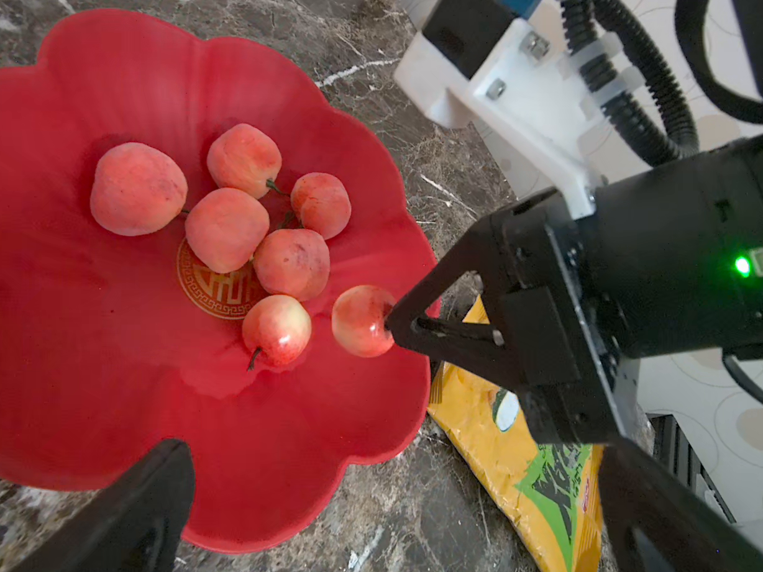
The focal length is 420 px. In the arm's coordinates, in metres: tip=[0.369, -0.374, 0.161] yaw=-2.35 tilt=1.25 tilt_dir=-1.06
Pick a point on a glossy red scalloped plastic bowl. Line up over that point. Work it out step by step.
Glossy red scalloped plastic bowl: pixel (17, 125)
Spot straight below the gripper: (222, 508)
Error right in the image ≈ -0.116 m
Error up in the image ≈ 0.117 m
Image right, in the arm's axes = (cos(yaw), sin(yaw)) = (cos(-2.35), sin(-2.35)) = (-0.703, -0.711)
Image up, in the arm's axes = (-sin(yaw), cos(yaw)) = (0.711, -0.703)
Move = error right × image right + error up × image up = -0.116 × (-0.703, -0.711) + 0.117 × (0.711, -0.703) = (0.165, 0.000) m
Target = tip + move = (0.369, -0.374) + (0.165, 0.000) = (0.534, -0.374) m
Length of the move = √(0.165² + 0.000²) = 0.165 m
Lined up already (within 0.02 m)? 0.165 ≥ 0.02, so no
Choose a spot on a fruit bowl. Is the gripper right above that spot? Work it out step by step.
Fruit bowl: pixel (28, 271)
Spot straight below the gripper: (222, 508)
Error right in the image ≈ -0.089 m
Error up in the image ≈ 0.071 m
Image right, in the arm's axes = (cos(yaw), sin(yaw)) = (cos(-2.35), sin(-2.35)) = (-0.703, -0.711)
Image up, in the arm's axes = (-sin(yaw), cos(yaw)) = (0.711, -0.703)
Move = error right × image right + error up × image up = -0.089 × (-0.703, -0.711) + 0.071 × (0.711, -0.703) = (0.113, 0.013) m
Target = tip + move = (0.369, -0.374) + (0.113, 0.013) = (0.482, -0.361) m
Length of the move = √(0.113² + 0.013²) = 0.114 m
Lined up (within 0.02 m)? 0.114 ≥ 0.02, so no
